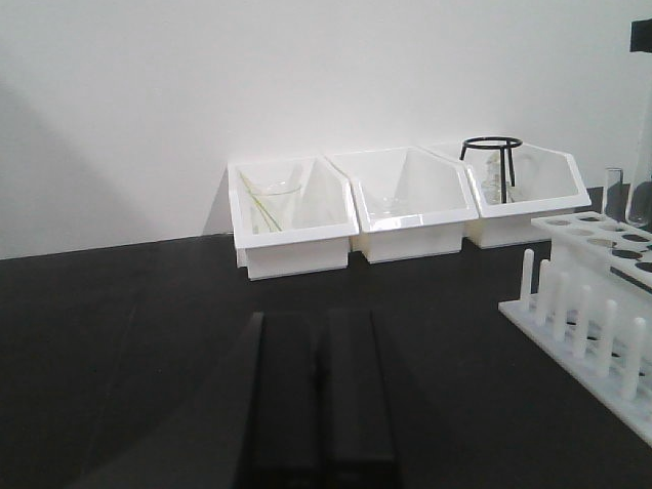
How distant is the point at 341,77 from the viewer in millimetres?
785

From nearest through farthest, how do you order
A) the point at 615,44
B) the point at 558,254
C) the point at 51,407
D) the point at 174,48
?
the point at 51,407
the point at 558,254
the point at 174,48
the point at 615,44

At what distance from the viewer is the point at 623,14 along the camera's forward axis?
0.847 meters

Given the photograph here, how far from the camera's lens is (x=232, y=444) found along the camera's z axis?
0.231ft

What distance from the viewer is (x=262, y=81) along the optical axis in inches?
30.00

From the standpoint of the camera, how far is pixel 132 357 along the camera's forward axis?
49.7 centimetres

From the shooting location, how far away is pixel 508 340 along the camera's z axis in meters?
0.484

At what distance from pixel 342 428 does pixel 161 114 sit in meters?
0.749

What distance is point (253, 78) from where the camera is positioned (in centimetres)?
75.8

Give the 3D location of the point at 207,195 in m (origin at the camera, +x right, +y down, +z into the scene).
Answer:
(-0.190, -0.079, 0.805)

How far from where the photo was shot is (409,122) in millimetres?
835

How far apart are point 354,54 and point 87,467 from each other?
2.132ft

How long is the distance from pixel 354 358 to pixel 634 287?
375 mm

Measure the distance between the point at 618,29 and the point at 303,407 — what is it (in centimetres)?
99.6

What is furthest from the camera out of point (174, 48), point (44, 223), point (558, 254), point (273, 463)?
point (44, 223)

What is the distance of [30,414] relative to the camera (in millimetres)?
423

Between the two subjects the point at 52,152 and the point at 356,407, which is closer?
the point at 356,407

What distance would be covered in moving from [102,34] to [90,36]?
0.015 meters

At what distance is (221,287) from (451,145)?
0.470 metres

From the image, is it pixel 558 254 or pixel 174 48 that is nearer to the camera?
pixel 558 254

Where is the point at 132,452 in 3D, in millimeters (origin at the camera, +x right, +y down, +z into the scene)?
(-26, 28, 69)

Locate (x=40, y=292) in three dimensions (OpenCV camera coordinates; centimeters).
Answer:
(-36.9, 6.2, 65.2)

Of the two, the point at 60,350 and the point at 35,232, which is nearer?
the point at 60,350
